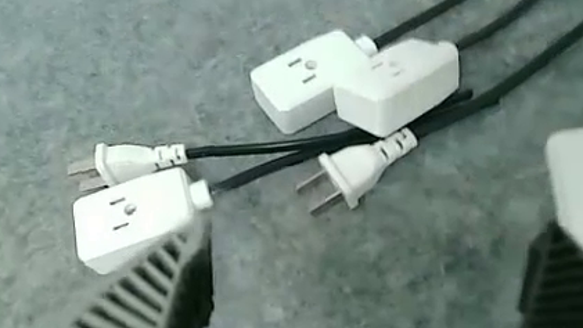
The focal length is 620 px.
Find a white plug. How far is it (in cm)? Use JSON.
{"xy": [295, 83], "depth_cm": 26.4}
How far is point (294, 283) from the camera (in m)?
0.238
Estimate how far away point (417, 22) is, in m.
0.291
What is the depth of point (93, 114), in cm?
30.7
